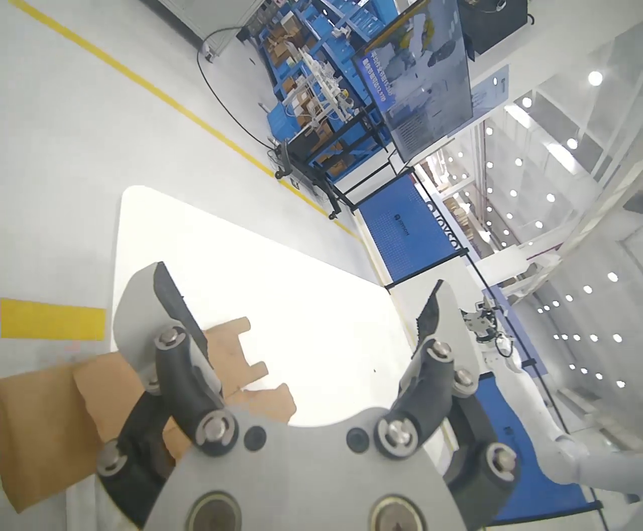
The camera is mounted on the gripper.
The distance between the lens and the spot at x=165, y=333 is 0.08 meters.
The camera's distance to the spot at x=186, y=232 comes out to 0.31 meters.
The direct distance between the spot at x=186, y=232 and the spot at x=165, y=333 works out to 0.26 meters.
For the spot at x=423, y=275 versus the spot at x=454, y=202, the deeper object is the spot at x=454, y=202.
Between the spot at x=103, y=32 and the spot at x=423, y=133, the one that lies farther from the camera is the spot at x=423, y=133.
